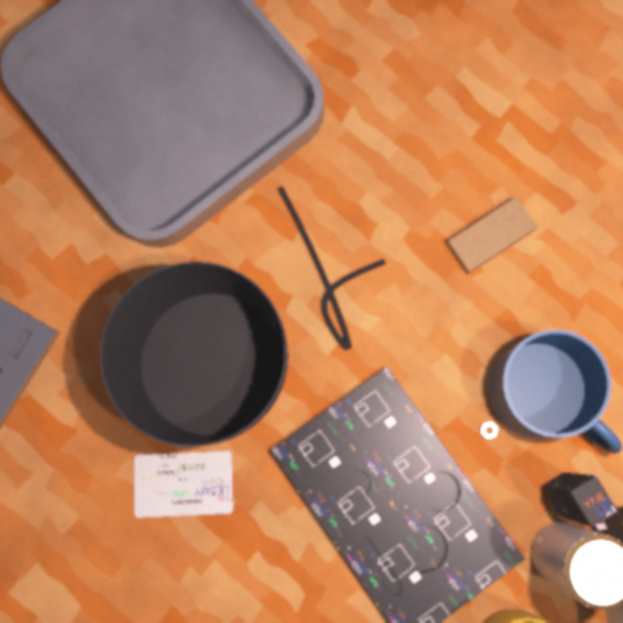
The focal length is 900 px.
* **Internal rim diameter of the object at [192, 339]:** 146 mm
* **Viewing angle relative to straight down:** 9 degrees
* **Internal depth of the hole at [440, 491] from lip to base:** 9 mm
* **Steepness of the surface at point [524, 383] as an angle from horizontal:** 0 degrees
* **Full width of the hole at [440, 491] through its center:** 35 mm
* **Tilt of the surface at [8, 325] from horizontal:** 0 degrees
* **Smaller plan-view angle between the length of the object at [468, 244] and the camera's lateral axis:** 33 degrees
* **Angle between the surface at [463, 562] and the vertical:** 90 degrees
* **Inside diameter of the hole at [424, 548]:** 41 mm
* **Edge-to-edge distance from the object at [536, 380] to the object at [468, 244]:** 78 mm
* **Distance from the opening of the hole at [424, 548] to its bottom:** 6 mm
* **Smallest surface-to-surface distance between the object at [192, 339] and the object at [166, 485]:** 14 mm
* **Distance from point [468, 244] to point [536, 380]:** 137 mm
